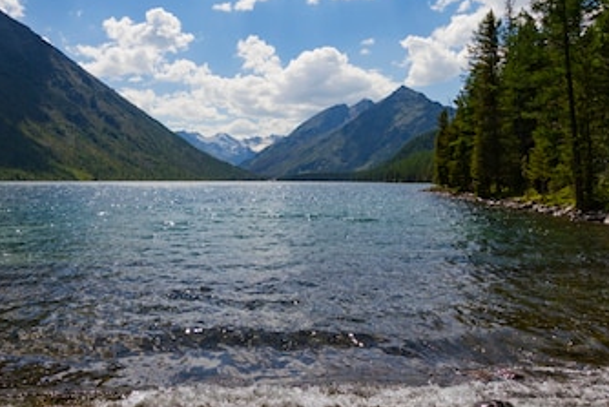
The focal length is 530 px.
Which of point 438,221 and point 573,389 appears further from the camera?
point 438,221

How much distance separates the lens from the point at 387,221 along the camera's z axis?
5606 cm

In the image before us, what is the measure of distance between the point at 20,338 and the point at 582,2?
56969mm

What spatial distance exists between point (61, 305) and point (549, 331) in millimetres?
15832

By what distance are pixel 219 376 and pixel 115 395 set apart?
245 cm

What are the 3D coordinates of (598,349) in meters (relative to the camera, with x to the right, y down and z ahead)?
(7.43, 3.68, 15.86)

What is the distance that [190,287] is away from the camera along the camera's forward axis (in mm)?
22170

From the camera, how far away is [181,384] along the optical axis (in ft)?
39.4

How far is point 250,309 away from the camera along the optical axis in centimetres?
1898

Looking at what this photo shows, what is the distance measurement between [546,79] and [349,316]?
54.7 meters

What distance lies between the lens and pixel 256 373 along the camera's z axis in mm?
13012

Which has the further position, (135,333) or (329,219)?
(329,219)

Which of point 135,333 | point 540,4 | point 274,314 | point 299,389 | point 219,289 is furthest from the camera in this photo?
point 540,4

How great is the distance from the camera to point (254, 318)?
17.8m

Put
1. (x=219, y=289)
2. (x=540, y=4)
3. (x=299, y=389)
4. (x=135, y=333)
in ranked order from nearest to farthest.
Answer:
(x=299, y=389), (x=135, y=333), (x=219, y=289), (x=540, y=4)

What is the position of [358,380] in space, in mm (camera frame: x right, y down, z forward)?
(1075, 3944, 12868)

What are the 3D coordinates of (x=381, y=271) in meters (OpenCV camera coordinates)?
(3.46, 3.14, 27.03)

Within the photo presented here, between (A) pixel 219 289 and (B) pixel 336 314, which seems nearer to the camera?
(B) pixel 336 314

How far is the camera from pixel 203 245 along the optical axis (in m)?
36.1

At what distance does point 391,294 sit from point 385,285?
1.74 meters

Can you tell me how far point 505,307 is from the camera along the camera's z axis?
797 inches

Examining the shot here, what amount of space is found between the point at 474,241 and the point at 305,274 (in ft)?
53.2

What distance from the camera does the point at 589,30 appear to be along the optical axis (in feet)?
182
